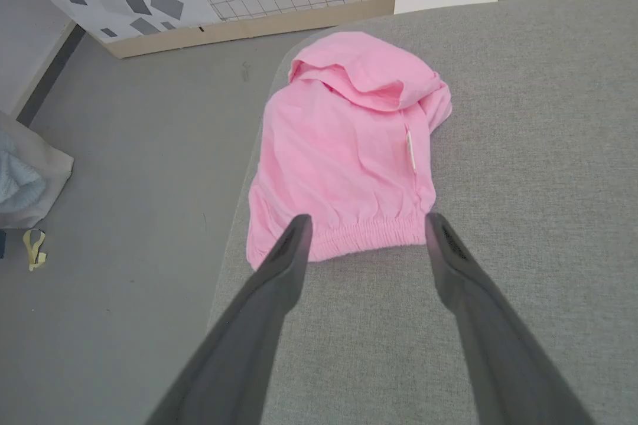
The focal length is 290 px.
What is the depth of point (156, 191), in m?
0.834
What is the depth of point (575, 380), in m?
0.163
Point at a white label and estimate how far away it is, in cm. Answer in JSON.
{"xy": [410, 150], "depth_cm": 19.6}
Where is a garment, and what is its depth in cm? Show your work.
Location: (339, 159)
Endpoints: (261, 142), (431, 173)
Span in pixels = √((431 − 261)² + (173 − 142)²) = 173 px
Real span ≈ 13.0 cm
Depth = focal length × real span / span in pixels = 290 × 13.0 / 173 = 21.8 cm
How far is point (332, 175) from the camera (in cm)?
19.7
